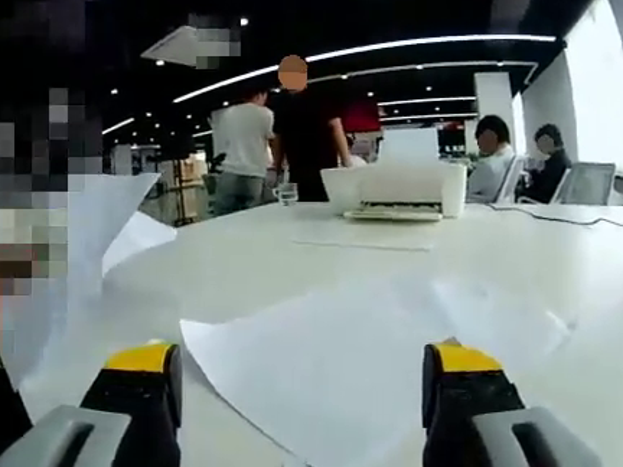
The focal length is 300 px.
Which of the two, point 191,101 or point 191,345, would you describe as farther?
point 191,101

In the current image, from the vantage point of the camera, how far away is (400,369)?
223 mm

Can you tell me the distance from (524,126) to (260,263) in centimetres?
672.9

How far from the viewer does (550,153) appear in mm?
1879

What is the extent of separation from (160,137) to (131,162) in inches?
27.41

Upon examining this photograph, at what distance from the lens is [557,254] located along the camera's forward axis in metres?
0.406

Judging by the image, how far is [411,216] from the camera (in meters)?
0.755

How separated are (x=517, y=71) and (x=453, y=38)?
7.437 ft

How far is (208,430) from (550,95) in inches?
229.05

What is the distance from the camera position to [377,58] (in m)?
4.424

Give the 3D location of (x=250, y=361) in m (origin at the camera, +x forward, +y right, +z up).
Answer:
(0.251, -0.053, -0.114)

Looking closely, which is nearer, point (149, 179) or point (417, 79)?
point (149, 179)

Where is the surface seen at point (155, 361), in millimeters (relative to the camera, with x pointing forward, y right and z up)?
(85, -51, -43)

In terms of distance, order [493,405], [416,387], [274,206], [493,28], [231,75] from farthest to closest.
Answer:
[231,75], [493,28], [274,206], [416,387], [493,405]

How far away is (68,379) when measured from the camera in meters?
0.188

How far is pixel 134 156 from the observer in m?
4.684

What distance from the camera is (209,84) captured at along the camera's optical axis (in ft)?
14.983

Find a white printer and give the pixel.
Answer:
[394, 188]
